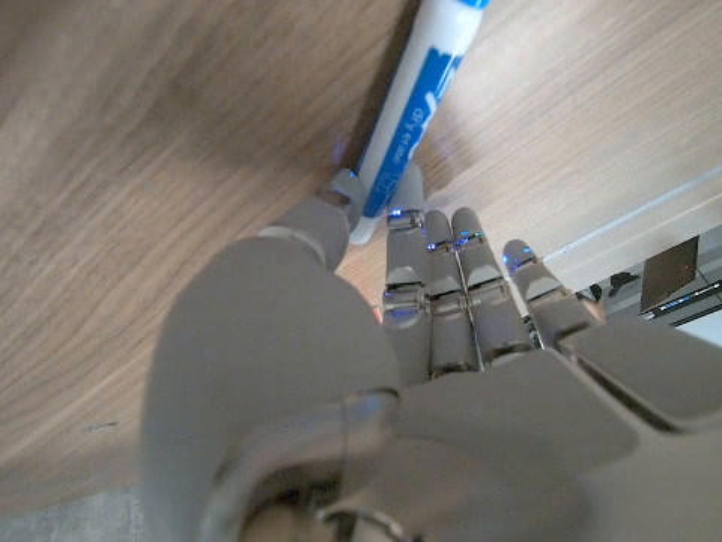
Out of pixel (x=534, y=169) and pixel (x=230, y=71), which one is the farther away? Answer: pixel (x=534, y=169)
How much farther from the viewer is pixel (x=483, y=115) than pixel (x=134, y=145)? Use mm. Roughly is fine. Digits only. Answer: 32
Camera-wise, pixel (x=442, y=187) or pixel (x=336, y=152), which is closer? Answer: pixel (x=336, y=152)
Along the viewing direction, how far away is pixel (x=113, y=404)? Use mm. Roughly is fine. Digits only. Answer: 246
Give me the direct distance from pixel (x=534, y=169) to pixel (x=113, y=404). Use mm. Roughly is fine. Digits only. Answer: 314
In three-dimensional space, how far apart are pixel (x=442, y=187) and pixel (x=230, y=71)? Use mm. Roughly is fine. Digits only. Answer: 99
